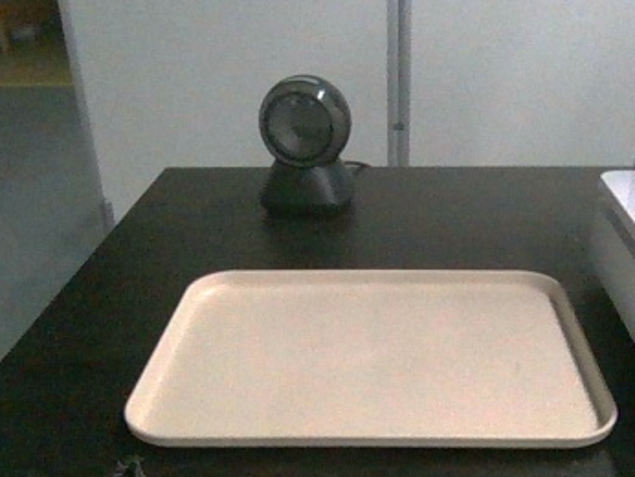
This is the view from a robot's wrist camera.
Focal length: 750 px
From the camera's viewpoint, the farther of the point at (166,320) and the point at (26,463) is the point at (166,320).
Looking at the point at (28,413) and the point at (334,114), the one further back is the point at (334,114).
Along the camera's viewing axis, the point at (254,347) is 54.0 cm out.
